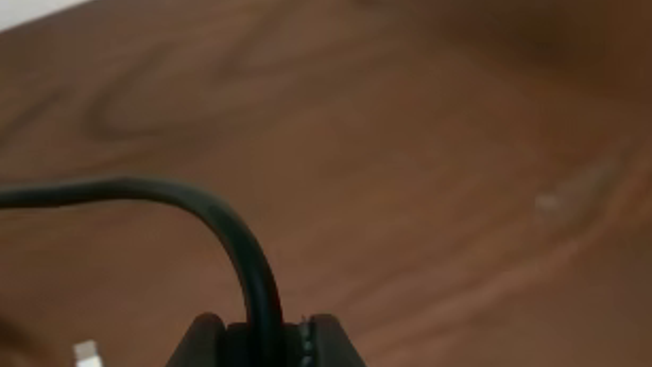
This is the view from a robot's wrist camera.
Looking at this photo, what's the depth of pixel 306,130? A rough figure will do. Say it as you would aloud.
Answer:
fifty-one centimetres
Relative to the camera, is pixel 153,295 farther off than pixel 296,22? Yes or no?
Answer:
no
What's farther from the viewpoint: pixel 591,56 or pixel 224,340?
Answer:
pixel 591,56
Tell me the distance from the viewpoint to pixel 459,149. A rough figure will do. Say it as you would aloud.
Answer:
fifty-three centimetres
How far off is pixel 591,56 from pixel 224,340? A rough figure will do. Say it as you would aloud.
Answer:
fifty-seven centimetres
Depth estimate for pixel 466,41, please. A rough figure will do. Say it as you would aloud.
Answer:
fifty-seven centimetres
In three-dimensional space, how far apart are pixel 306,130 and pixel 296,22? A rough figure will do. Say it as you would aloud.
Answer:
ten centimetres
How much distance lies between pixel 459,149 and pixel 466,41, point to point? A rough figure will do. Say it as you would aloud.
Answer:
ten centimetres
